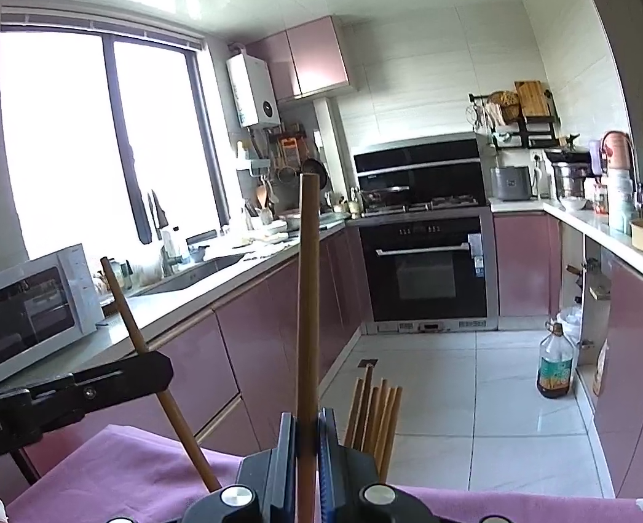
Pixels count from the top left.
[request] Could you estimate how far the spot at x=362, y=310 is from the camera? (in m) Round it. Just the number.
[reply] 2.5
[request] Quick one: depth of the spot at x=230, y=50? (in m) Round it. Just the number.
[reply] 2.4
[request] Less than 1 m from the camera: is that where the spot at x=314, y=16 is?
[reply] Nope
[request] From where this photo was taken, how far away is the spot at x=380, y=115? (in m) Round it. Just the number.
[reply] 2.7
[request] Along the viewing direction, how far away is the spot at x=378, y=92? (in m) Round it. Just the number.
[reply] 2.6
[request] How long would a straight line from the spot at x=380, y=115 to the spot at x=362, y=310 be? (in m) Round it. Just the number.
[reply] 1.4
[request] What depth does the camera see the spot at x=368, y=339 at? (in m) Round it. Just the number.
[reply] 2.4
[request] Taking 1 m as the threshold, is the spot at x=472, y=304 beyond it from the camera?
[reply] Yep
